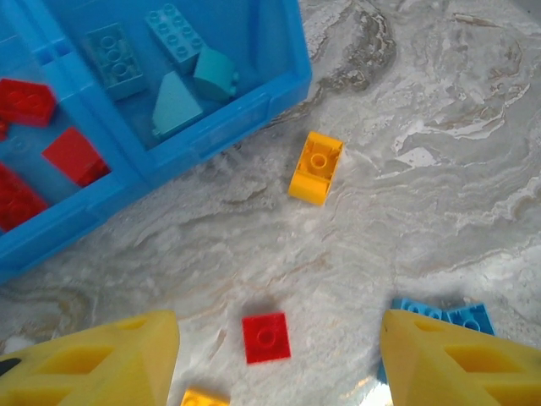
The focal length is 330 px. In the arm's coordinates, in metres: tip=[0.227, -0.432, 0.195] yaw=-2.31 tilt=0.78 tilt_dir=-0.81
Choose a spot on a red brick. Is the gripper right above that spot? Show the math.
Red brick: at (266, 337)
Spot straight below the gripper: (264, 322)
Offset right in the picture ≈ 0.002 m
Offset up in the picture ≈ -0.011 m
Picture right, in the arm's axes = (cos(yaw), sin(yaw)) = (cos(-2.31), sin(-2.31)) = (-0.674, -0.739)
Picture up, in the arm's axes = (-sin(yaw), cos(yaw)) = (0.739, -0.674)
Move = offset right × picture right + offset up × picture up = 0.002 × (-0.674, -0.739) + (-0.011) × (0.739, -0.674) = (-0.009, 0.006) m
New position = tip + move = (0.227, -0.432) + (-0.009, 0.006) = (0.218, -0.426) m
Length of the move = √((-0.009)² + 0.006²) = 0.011 m
Lined up (within 0.02 m)? 0.011 < 0.02, so yes
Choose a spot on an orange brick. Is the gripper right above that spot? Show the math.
Orange brick: at (316, 167)
Spot straight below the gripper: (264, 322)
Offset right in the picture ≈ 0.042 m
Offset up in the picture ≈ 0.121 m
Picture right, in the arm's axes = (cos(yaw), sin(yaw)) = (cos(-2.31), sin(-2.31)) = (-0.674, -0.739)
Picture up, in the arm's axes = (-sin(yaw), cos(yaw)) = (0.739, -0.674)
Move = offset right × picture right + offset up × picture up = 0.042 × (-0.674, -0.739) + 0.121 × (0.739, -0.674) = (0.061, -0.113) m
New position = tip + move = (0.227, -0.432) + (0.061, -0.113) = (0.288, -0.545) m
Length of the move = √(0.061² + (-0.113)²) = 0.128 m
Lined up (within 0.02 m)? 0.128 ≥ 0.02, so no
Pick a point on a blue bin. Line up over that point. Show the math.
Blue bin: at (287, 93)
Spot straight below the gripper: (264, 322)
Offset right in the picture ≈ 0.016 m
Offset up in the picture ≈ 0.168 m
Picture right, in the arm's axes = (cos(yaw), sin(yaw)) = (cos(-2.31), sin(-2.31)) = (-0.674, -0.739)
Picture up, in the arm's axes = (-sin(yaw), cos(yaw)) = (0.739, -0.674)
Move = offset right × picture right + offset up × picture up = 0.016 × (-0.674, -0.739) + 0.168 × (0.739, -0.674) = (0.113, -0.125) m
New position = tip + move = (0.227, -0.432) + (0.113, -0.125) = (0.340, -0.557) m
Length of the move = √(0.113² + (-0.125)²) = 0.169 m
Lined up before the move (within 0.02 m)? 0.169 ≥ 0.02, so no
